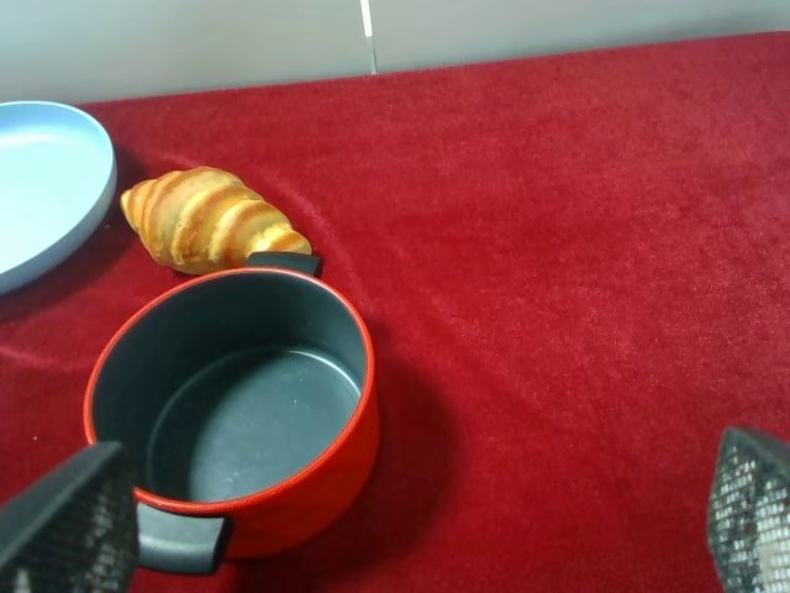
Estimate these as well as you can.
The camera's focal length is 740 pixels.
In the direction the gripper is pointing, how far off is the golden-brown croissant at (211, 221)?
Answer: Approx. 30.5 cm.
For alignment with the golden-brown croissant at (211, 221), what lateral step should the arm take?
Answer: Left 10.5 cm.
